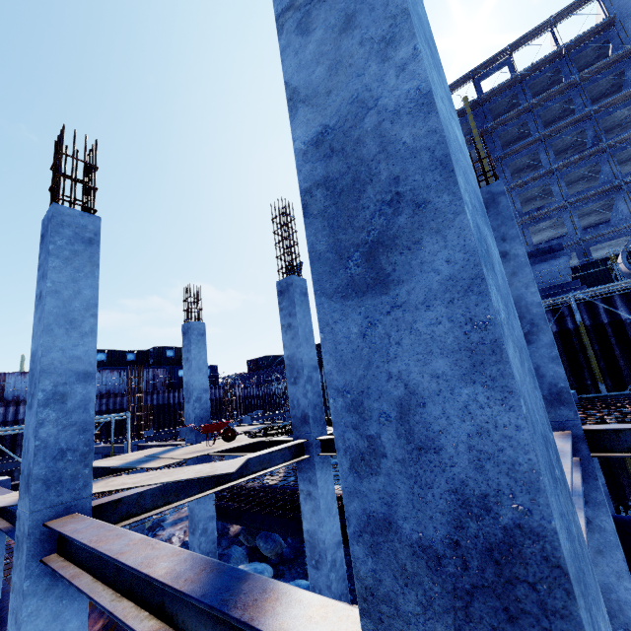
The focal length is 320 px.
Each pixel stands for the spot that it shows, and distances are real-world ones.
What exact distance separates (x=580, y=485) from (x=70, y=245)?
23.4 ft

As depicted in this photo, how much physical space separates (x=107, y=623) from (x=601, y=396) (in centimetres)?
1480

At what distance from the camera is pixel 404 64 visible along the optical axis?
3.70 feet

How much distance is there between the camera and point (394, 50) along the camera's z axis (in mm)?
1159

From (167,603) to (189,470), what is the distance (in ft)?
11.8

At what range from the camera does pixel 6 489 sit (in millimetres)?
6375

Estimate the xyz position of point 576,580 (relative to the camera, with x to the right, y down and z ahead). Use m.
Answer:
(0.63, 0.64, 0.77)

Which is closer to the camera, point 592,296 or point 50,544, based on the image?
point 50,544

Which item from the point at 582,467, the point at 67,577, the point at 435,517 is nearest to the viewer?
the point at 435,517

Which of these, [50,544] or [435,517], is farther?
[50,544]

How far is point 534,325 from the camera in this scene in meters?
4.93

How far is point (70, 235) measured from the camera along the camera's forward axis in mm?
4586

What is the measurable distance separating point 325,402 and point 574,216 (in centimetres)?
3061

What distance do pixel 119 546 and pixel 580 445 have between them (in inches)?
223

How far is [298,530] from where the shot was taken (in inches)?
387

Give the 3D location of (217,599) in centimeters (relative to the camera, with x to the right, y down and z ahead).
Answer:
(-53, 154, 171)

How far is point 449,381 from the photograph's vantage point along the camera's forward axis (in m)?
0.92

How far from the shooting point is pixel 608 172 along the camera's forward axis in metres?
30.1

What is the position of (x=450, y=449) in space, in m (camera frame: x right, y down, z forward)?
(0.38, 0.38, 0.90)

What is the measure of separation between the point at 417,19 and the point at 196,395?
11.2 meters

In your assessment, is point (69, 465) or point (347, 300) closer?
point (347, 300)

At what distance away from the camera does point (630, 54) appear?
2959 centimetres

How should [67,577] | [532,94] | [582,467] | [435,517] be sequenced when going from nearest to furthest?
[435,517] < [67,577] < [582,467] < [532,94]
